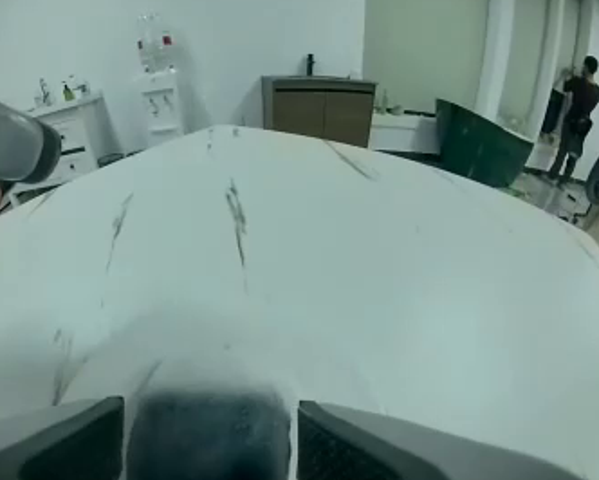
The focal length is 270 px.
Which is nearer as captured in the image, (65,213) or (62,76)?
(65,213)

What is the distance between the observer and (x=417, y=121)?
2.89 metres

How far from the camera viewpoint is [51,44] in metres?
1.49

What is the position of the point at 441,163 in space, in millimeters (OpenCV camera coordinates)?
(1603, -856, 3068)

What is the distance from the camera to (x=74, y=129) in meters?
1.64

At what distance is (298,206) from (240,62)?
2.43 meters

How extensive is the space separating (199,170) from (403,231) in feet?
0.92

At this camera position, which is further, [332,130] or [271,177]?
[332,130]

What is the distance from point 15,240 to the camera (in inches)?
8.21

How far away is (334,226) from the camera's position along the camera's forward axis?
0.939 ft

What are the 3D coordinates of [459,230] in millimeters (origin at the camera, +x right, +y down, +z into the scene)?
(180, -13, 306)

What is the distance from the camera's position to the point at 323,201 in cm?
32.3

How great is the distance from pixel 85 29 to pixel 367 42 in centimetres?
254.6

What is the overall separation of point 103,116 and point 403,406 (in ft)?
9.36

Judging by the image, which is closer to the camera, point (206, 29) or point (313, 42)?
point (206, 29)

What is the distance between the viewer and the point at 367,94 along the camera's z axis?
2115 millimetres

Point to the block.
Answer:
(206, 462)

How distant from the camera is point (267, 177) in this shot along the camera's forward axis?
0.37m
